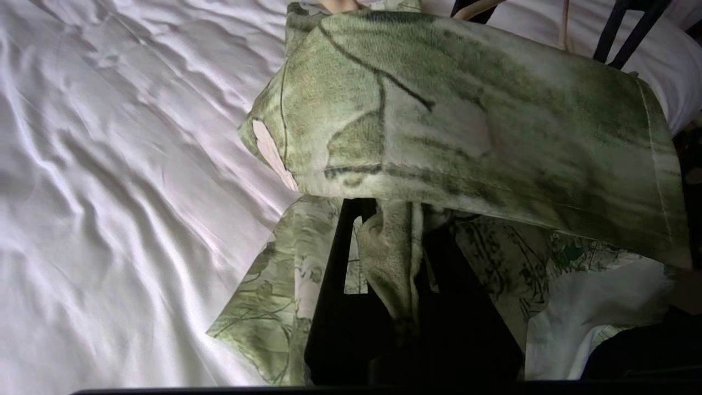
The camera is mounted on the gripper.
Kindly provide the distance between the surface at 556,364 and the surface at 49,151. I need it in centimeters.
56.2

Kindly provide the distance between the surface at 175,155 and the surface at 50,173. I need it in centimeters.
12.1

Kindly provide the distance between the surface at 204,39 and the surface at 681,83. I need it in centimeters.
61.3

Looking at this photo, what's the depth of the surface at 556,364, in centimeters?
35.4

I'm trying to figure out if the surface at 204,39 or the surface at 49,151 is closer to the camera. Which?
surface at 49,151

